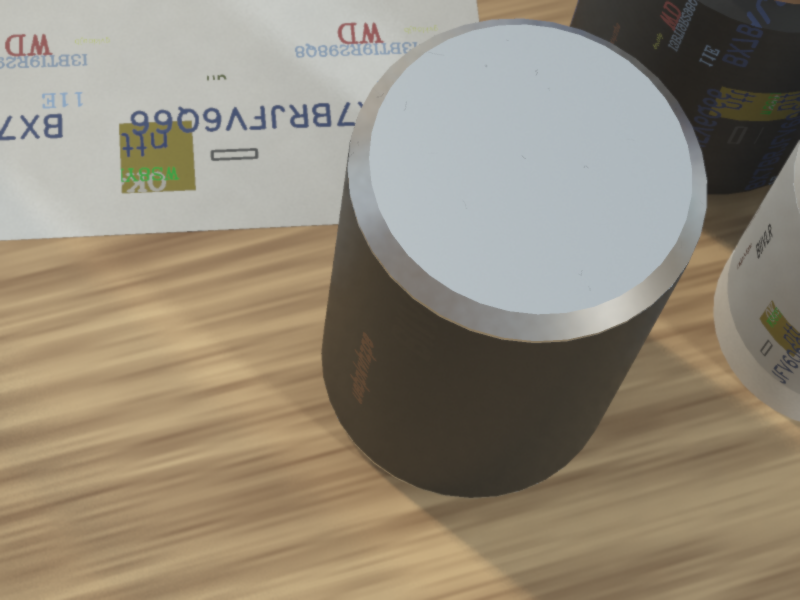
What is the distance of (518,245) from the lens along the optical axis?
0.367m

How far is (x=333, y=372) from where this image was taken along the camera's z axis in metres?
0.446

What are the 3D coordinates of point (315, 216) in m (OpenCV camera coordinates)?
(-0.022, -0.022, 0.488)

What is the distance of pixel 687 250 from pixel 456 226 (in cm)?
4.7

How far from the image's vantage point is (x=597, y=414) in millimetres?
434

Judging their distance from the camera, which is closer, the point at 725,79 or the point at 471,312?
the point at 471,312

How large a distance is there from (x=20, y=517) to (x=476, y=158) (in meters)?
0.154

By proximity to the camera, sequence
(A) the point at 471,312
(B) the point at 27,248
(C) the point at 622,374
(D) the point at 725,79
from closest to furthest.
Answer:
(A) the point at 471,312 → (C) the point at 622,374 → (D) the point at 725,79 → (B) the point at 27,248

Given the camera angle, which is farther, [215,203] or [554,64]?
[215,203]

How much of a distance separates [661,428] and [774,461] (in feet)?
0.098

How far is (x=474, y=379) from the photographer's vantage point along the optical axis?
15.17 inches

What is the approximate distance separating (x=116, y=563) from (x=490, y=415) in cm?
10.5

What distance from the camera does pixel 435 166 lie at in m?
0.373

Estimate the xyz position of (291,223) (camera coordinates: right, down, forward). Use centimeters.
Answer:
(-2.8, -2.0, 48.7)

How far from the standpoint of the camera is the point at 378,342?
15.64 inches

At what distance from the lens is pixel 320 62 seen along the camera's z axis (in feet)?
1.663

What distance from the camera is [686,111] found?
1.508 feet
